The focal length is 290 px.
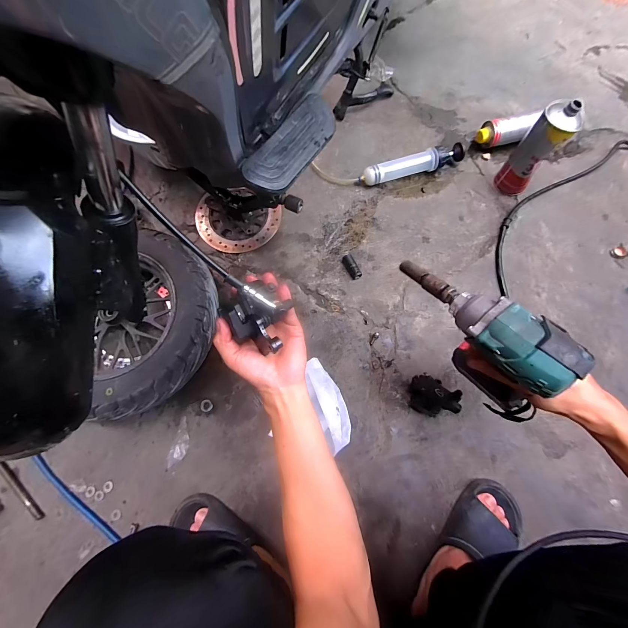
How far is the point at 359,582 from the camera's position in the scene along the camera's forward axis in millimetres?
299

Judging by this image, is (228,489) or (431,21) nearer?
(228,489)

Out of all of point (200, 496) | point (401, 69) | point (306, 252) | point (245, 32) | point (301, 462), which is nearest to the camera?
point (245, 32)

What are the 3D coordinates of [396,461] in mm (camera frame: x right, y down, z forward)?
(164, 292, 574)

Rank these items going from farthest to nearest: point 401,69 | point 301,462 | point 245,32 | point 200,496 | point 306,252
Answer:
point 401,69 > point 306,252 > point 200,496 > point 301,462 > point 245,32

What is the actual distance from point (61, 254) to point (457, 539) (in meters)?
0.655

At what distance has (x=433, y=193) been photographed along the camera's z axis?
0.769 m

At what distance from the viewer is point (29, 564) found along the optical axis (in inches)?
20.78

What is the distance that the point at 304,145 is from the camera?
1.425ft

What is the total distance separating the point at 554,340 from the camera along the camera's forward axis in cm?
26.0

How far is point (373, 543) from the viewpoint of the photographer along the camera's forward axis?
1.698 feet

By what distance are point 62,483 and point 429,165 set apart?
1.079 meters

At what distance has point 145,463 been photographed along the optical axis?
1.887 feet

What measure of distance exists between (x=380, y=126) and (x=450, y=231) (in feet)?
1.218

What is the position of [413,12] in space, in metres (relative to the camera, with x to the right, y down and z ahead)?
(0.310, -0.945, 0.908)

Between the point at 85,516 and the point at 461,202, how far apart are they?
1.075 m

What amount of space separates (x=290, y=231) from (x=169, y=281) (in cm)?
30.4

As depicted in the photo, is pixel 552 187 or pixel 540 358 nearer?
pixel 540 358

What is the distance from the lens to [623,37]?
86.1 centimetres

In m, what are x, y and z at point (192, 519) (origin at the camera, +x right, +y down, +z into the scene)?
(-0.218, 0.368, 0.519)

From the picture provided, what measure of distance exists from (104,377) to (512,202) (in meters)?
1.008

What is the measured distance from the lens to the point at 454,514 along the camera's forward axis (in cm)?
53.3

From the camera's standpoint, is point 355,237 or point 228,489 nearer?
point 228,489
